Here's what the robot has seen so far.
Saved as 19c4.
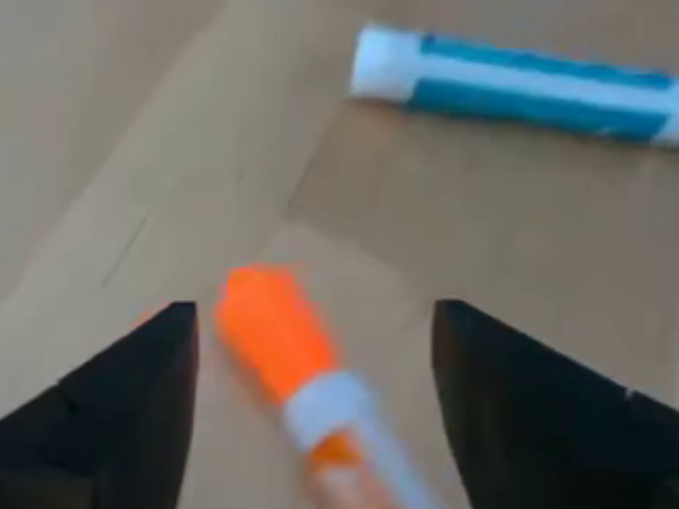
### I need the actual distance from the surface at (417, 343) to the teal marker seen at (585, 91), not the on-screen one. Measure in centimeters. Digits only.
9.1

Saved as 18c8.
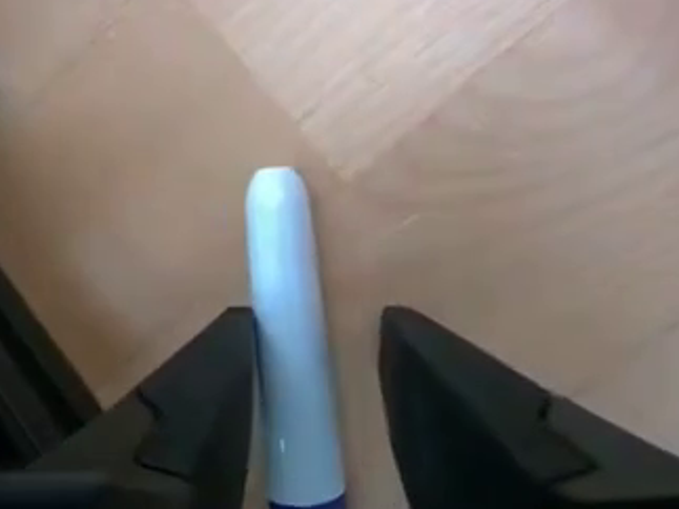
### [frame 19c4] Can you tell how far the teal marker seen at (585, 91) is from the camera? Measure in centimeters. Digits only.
20.7

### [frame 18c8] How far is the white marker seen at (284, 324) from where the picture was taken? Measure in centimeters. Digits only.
11.0

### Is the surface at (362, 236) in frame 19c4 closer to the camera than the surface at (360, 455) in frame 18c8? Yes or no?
no

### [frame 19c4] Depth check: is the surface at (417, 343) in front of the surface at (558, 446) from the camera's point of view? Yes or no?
no

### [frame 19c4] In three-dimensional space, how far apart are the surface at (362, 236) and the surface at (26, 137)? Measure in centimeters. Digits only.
10.4

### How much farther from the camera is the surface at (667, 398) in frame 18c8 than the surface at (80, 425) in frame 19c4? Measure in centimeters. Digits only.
4.5

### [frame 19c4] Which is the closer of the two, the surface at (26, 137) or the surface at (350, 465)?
surface at (350, 465)

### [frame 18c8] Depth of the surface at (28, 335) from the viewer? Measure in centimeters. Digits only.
11.3

